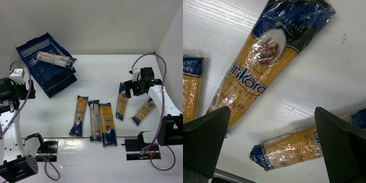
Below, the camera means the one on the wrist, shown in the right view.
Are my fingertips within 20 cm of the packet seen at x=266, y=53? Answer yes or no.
Yes

